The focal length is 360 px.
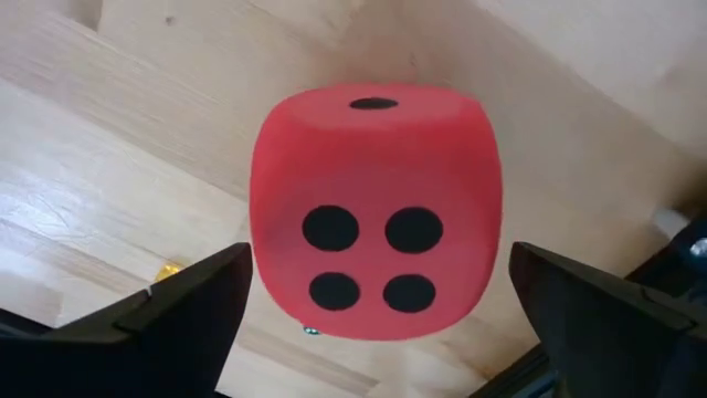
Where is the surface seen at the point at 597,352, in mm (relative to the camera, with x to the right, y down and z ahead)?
(52, 32, 75)

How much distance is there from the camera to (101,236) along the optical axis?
0.712ft

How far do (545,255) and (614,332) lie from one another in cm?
2.6

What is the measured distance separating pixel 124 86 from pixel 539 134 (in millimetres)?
196

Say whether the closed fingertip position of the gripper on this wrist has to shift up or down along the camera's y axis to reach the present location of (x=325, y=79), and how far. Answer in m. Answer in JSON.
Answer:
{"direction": "up", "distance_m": 0.072}

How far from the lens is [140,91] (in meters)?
0.171

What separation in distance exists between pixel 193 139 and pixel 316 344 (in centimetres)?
15.9

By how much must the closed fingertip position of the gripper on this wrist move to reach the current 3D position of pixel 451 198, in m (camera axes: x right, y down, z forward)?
(0.017, -0.019, -0.010)

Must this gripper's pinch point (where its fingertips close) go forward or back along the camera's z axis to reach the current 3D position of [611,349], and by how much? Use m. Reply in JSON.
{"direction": "back", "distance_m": 0.038}

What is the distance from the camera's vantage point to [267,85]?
0.164 meters

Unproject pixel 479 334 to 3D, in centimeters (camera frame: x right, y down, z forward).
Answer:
(8.4, 8.7, 23.0)

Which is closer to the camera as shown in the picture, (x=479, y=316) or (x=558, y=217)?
(x=558, y=217)

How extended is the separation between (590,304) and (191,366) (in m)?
0.085

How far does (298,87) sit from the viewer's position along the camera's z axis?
163 millimetres

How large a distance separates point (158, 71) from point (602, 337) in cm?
19.0

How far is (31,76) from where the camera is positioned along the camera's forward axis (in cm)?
17.2

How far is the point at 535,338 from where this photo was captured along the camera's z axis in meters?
0.231

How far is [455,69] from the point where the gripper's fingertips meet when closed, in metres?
0.093

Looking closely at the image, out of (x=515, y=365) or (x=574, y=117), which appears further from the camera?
(x=515, y=365)

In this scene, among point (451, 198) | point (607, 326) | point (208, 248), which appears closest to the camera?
point (607, 326)

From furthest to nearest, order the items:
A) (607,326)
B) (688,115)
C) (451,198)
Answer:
(688,115)
(451,198)
(607,326)

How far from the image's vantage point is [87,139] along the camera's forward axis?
0.609 ft

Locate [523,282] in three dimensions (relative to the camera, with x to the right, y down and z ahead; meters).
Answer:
(0.049, 0.024, 0.101)

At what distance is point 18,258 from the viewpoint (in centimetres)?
23.2

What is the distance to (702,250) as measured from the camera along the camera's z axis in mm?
163

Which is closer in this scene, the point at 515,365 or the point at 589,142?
the point at 589,142

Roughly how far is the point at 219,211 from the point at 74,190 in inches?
3.32
